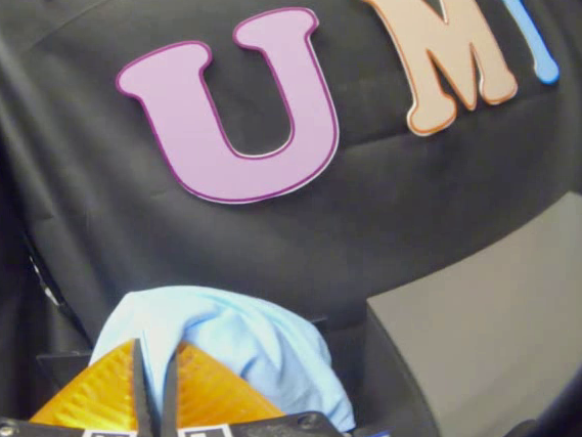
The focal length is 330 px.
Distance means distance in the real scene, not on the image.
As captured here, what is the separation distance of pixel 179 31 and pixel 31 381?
2.134 ft

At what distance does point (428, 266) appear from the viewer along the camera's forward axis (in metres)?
0.608

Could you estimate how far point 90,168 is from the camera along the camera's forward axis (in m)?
0.459

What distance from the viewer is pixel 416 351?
0.242 meters

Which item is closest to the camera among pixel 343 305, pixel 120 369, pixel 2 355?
pixel 120 369

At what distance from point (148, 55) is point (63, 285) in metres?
0.456

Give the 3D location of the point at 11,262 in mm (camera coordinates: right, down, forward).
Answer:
(-399, 84, 363)

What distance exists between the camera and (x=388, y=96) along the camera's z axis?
0.470 meters

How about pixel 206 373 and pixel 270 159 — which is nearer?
pixel 206 373

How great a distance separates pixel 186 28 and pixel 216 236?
37.6 centimetres

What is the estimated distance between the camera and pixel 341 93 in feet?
1.510

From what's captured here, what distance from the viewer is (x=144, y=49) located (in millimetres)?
397

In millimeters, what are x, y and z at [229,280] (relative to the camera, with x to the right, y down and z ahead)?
(-102, 125, 572)

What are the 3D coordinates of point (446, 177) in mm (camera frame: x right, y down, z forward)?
(283, -73, 543)

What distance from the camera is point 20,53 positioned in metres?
0.359

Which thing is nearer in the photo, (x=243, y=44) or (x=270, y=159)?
(x=243, y=44)

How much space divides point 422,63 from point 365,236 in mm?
333

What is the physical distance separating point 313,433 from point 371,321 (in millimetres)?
279

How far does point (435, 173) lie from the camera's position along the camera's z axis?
53.7cm

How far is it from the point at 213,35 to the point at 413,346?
0.484 meters

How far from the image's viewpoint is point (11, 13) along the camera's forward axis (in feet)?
1.059

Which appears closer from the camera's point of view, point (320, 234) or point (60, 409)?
point (60, 409)

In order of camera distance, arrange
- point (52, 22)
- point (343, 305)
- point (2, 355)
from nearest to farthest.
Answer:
point (2, 355) < point (52, 22) < point (343, 305)
